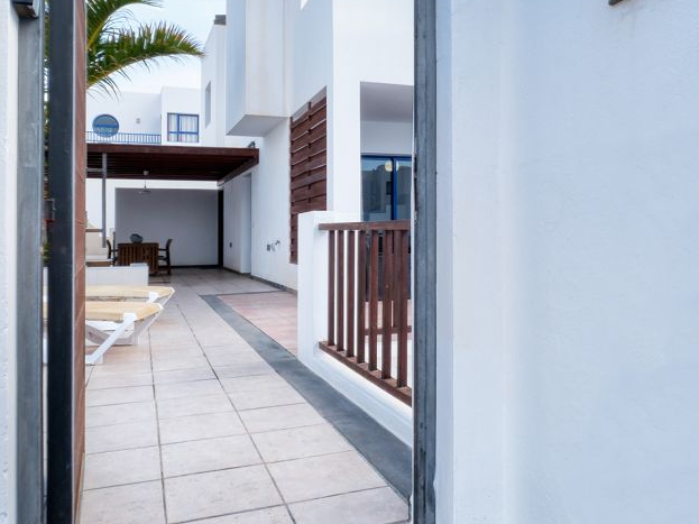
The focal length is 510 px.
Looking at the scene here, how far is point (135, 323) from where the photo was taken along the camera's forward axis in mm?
4299

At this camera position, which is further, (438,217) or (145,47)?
(145,47)

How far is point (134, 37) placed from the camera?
527 centimetres

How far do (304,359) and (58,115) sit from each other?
318 cm

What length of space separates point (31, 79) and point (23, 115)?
0.11m

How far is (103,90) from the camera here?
18.6 feet

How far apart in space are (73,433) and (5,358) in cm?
47

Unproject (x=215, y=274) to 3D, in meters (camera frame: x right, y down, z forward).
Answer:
(-3.24, 0.23, 11.88)

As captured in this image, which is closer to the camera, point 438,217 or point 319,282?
point 438,217

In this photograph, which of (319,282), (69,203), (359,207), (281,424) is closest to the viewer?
(69,203)

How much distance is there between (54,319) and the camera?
151 centimetres

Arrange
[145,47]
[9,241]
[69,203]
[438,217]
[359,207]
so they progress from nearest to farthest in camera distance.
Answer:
[9,241] → [69,203] → [438,217] → [145,47] → [359,207]

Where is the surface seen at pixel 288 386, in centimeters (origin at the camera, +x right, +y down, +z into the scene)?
(-48, 86, 380)

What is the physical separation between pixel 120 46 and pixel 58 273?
15.7 ft

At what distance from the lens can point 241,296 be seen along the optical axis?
8.04m

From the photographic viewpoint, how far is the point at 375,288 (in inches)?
134

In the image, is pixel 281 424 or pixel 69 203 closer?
pixel 69 203

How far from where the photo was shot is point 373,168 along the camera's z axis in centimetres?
922

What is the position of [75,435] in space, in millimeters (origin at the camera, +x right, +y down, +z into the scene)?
(-1011, 628, 1809)

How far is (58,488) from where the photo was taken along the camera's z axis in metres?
1.57

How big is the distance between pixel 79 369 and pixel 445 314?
4.77ft

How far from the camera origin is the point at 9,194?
1.25 m

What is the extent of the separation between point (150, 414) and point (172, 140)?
16574 millimetres
